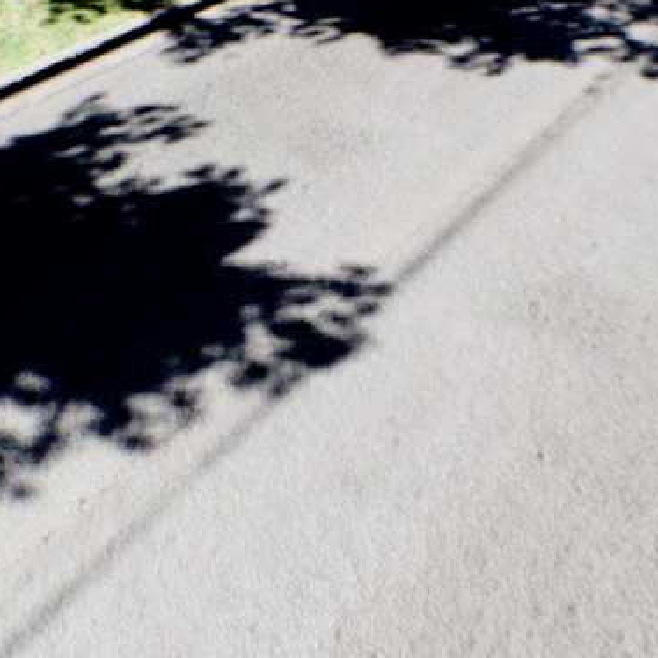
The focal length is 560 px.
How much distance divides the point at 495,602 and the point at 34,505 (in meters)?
2.69

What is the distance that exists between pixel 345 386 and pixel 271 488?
0.79 meters

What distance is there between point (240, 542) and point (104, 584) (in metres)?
0.74

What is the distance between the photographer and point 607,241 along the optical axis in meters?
4.35

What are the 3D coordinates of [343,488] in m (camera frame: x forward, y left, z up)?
(3.50, -0.10, -0.92)

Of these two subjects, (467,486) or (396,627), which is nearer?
(396,627)

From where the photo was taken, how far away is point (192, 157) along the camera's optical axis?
517 cm

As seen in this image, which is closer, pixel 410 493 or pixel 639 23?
pixel 410 493

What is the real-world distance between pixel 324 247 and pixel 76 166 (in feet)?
8.37

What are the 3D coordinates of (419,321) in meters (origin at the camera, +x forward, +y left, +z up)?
(4.07, -0.67, 0.08)

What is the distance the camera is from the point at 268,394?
385cm

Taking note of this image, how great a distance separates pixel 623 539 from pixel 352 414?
5.58 feet

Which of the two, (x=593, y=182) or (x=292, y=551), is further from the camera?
(x=593, y=182)

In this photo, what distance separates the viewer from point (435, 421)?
367 cm

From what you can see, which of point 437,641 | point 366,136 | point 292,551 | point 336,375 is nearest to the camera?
point 437,641

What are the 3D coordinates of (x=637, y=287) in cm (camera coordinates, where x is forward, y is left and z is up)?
(410, -233, 33)

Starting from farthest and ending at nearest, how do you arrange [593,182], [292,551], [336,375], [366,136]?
1. [366,136]
2. [593,182]
3. [336,375]
4. [292,551]

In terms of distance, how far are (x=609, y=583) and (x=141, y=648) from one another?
2.48 meters

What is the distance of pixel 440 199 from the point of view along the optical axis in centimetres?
469

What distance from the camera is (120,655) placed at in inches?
124

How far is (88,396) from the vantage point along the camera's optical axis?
155 inches

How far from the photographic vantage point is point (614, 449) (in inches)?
138

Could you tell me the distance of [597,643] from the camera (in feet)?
9.89
